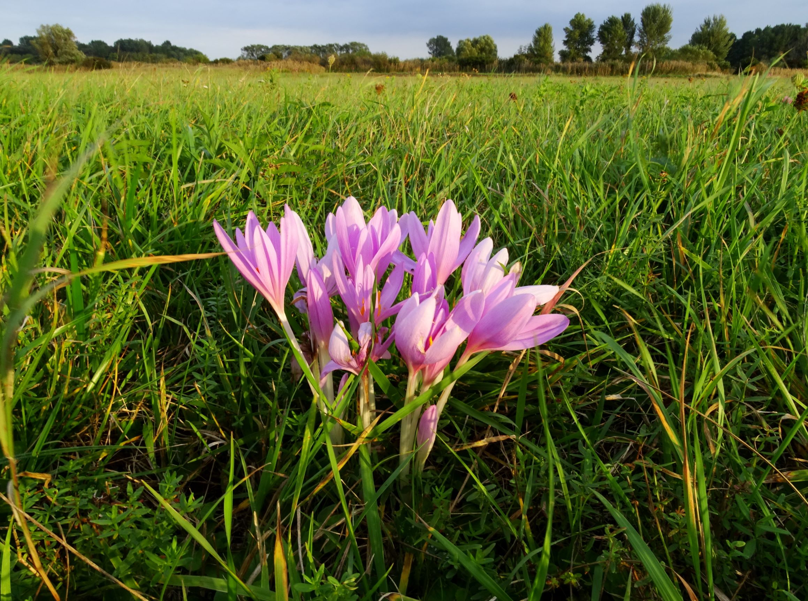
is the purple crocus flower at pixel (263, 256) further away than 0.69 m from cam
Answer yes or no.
no
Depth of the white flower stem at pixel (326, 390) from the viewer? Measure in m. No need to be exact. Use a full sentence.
The white flower stem at pixel (326, 390) has a depth from the camera of 0.32 m.
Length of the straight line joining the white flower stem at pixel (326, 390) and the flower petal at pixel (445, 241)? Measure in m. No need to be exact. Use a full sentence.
In the real scene, the white flower stem at pixel (326, 390) and the flower petal at pixel (445, 241) are separated by 0.10 m, point to point.
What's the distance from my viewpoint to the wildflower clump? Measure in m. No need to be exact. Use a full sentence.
The range from the camera to the wildflower clump is 0.31 m.
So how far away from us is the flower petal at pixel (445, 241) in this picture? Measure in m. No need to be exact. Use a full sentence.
The range from the camera to the flower petal at pixel (445, 241) is 0.32 m.
